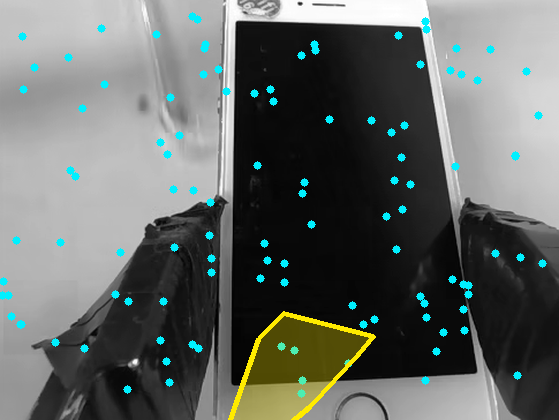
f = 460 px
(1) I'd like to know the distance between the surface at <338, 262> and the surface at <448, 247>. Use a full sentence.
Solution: A string stretched from the surface at <338, 262> to the surface at <448, 247> would measure 2.4 cm.
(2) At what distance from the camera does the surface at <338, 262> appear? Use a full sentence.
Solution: The surface at <338, 262> sits 9.7 cm from the camera.
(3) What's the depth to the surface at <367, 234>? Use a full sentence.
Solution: The distance from the camera to the surface at <367, 234> is 9.9 cm.
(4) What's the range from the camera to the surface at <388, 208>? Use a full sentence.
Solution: Looking through the camera, the surface at <388, 208> is about 10.2 cm away.
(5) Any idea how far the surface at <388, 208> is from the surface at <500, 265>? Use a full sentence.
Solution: In the real scene, the surface at <388, 208> and the surface at <500, 265> are separated by 2.9 cm, point to point.
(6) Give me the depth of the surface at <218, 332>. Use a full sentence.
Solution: The surface at <218, 332> lies at roughly 9.2 cm from the camera.
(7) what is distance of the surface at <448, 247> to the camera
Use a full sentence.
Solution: The z-distance from the camera to the surface at <448, 247> is 9.8 cm.
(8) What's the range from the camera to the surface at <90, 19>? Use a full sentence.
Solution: The surface at <90, 19> is at a depth of 16.9 cm.
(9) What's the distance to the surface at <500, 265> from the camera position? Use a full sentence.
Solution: From where the picture was taken, the surface at <500, 265> is about 7.9 cm away.
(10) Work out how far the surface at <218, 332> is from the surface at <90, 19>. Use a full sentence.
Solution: Going straight from the surface at <218, 332> to the surface at <90, 19> covers 13.6 cm.
